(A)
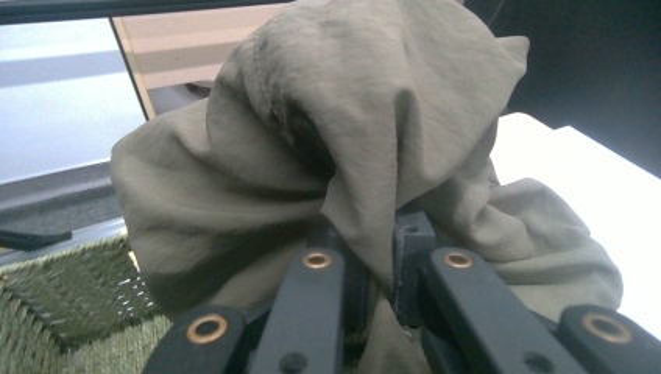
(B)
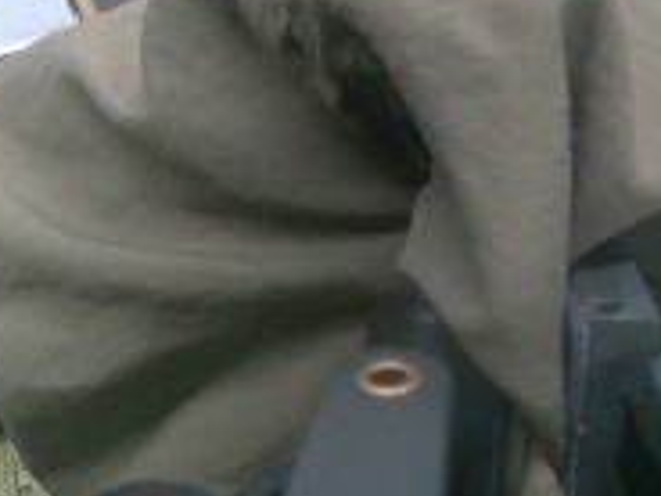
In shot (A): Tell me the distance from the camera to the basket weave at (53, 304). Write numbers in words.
twenty-eight centimetres
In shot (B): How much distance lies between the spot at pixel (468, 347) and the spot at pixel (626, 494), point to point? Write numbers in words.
two centimetres
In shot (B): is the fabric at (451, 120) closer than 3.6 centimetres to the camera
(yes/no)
no
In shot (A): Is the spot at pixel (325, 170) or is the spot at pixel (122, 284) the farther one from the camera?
the spot at pixel (122, 284)
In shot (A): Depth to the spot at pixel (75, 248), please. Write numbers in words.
twenty-six centimetres
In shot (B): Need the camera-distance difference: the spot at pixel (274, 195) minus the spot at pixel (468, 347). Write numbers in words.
two centimetres
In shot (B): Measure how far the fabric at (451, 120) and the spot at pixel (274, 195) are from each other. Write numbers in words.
three centimetres
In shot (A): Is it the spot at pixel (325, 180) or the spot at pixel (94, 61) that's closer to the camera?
the spot at pixel (325, 180)
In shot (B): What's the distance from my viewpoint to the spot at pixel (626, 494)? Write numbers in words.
eight centimetres
